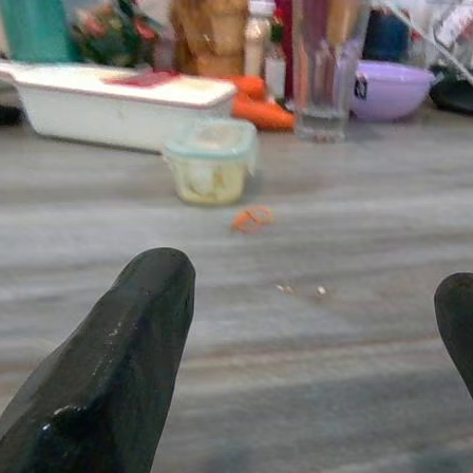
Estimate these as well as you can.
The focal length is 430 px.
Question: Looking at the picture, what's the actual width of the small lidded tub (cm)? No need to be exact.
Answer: 7cm

